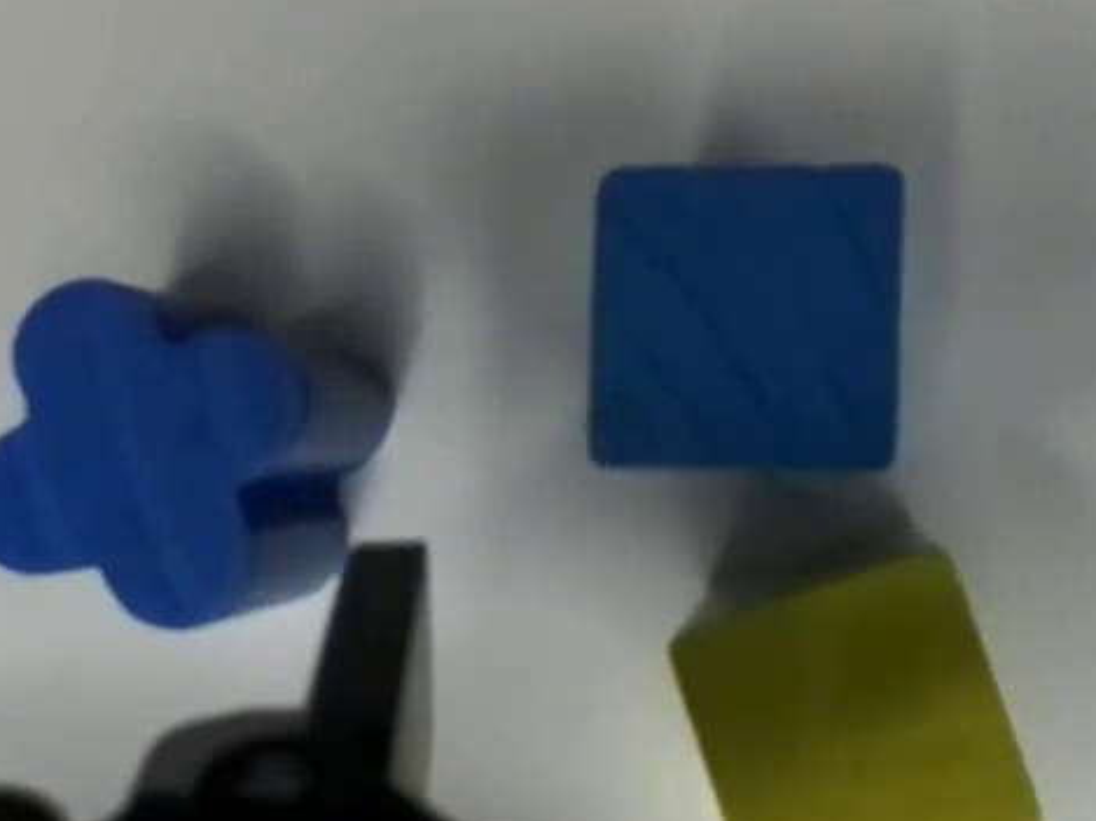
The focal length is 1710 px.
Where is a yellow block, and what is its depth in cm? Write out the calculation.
Location: (844, 705)
Opposite edges: (714, 782), (995, 688)
Size in pixels = sqrt((995 - 714)**2 + (782 - 688)**2) = 296 px
Physical size ~ 2.9 cm
Distance from the camera = focal length * physical size / size in pixels = 1710 * 2.9 / 296 = 16.8 cm
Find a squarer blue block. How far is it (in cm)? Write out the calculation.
Location: (741, 249)
Opposite edges: (592, 318), (898, 318)
Size in pixels = 898 - 592 = 306 px
Physical size ~ 3.0 cm
Distance from the camera = focal length * physical size / size in pixels = 1710 * 3.0 / 306 = 16.8 cm
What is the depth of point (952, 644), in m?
0.17
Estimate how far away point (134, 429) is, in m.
0.20
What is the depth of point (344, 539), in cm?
23.3
